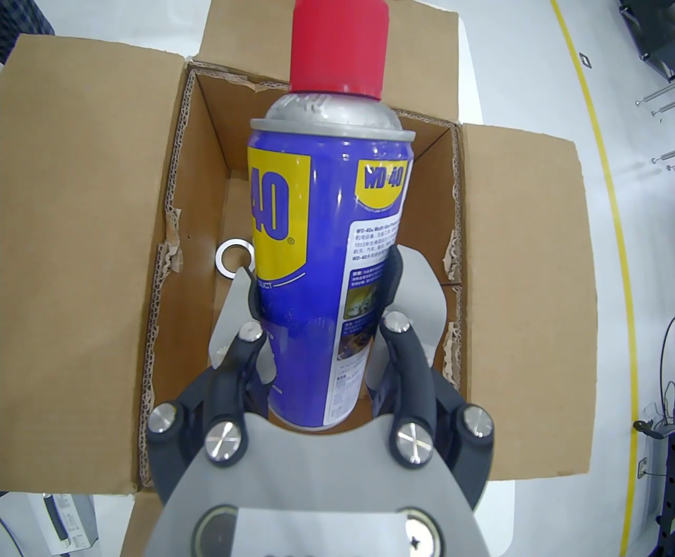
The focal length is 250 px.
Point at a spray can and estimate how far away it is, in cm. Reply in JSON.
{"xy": [327, 211], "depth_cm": 8.5}
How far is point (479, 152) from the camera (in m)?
0.22
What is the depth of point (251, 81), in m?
0.20
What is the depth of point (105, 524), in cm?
26.6
